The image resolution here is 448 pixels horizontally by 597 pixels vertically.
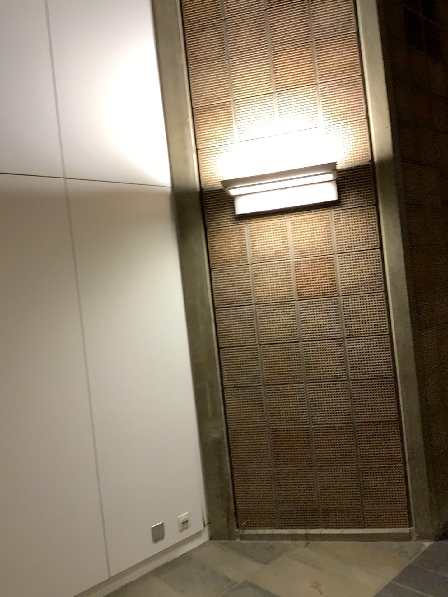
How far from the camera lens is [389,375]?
9.53 ft

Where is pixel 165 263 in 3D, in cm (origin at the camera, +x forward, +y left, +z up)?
(305, 35, 17)

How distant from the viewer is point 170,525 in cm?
295

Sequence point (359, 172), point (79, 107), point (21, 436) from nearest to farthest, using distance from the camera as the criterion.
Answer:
point (21, 436)
point (79, 107)
point (359, 172)

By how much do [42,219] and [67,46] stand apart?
3.20 feet

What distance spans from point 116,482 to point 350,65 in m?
2.72

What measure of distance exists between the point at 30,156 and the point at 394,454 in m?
2.60

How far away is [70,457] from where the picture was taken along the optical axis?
256 cm

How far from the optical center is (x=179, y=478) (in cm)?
303

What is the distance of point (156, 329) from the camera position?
9.76 ft

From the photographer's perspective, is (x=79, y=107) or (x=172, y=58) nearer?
(x=79, y=107)

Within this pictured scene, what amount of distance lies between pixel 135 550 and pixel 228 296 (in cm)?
154

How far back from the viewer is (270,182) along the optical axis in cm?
290

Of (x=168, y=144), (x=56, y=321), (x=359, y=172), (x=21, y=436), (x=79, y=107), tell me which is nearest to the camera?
(x=21, y=436)

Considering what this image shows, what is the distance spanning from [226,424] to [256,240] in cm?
117

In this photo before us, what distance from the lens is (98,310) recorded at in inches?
107

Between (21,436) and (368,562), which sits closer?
(21,436)

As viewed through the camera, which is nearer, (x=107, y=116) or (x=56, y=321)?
(x=56, y=321)

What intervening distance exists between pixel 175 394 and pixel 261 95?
189 centimetres

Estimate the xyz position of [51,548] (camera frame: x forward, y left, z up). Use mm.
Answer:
(2465, 850, -1269)

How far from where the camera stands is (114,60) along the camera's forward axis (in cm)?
289

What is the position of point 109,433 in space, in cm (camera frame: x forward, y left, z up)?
(272, 62, -78)

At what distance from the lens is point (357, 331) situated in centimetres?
294
